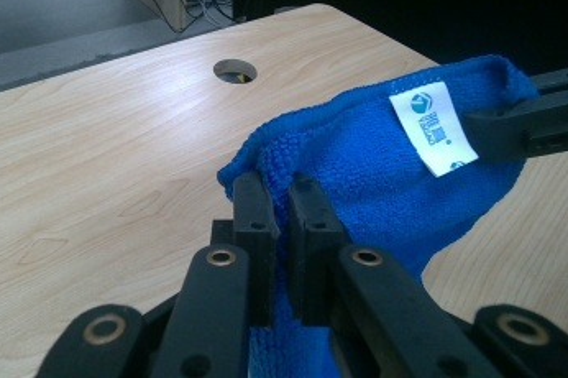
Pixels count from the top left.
the small white tag seen at column 424, row 106 longest dimension (centimetres) = 3
